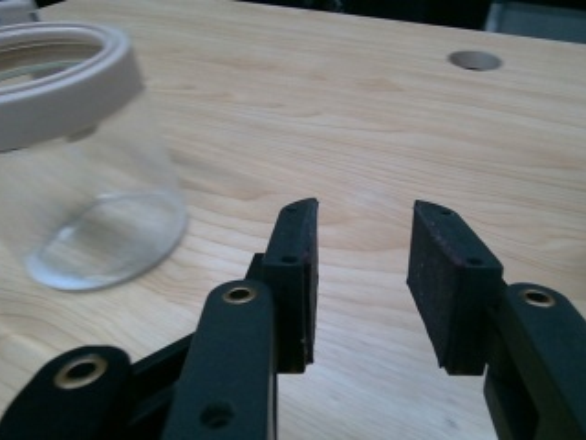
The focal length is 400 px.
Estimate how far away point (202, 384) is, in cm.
5.1
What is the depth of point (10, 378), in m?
0.150
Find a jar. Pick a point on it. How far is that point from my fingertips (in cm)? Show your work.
Where the fingertips would meet: at (364, 243), depth ~ 11.2 cm
Jar: at (59, 169), depth ~ 14.0 cm
Ahead = object depth - fingertip depth = 14.0 - 11.2 = 2.8 cm
Right of the fingertips ~ -10.6 cm
Down from the fingertips ~ -2.4 cm
Distance = sqrt(ahead**2 + right**2 + down**2) = sqrt(2.8**2 + (-10.6)**2 + (-2.4)**2) = 11.2 cm
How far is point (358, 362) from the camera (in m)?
0.153
